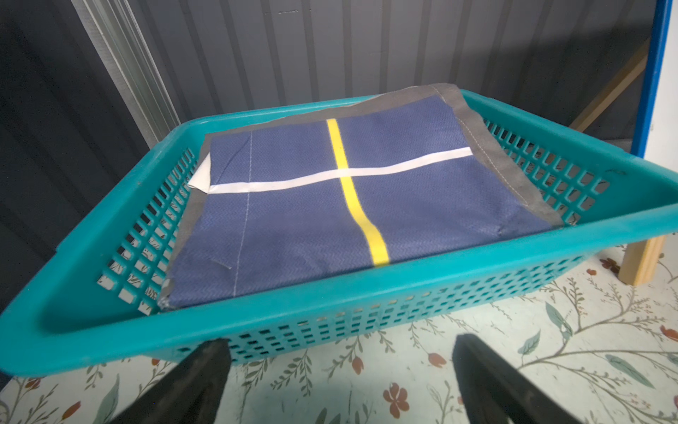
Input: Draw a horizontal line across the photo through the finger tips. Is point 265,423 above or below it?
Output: below
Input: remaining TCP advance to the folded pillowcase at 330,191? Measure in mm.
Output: 100 mm
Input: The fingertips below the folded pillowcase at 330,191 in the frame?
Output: yes
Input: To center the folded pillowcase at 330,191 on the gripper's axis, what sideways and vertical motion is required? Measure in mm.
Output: left: 6 mm, up: 21 mm
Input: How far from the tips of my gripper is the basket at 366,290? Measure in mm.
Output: 23 mm
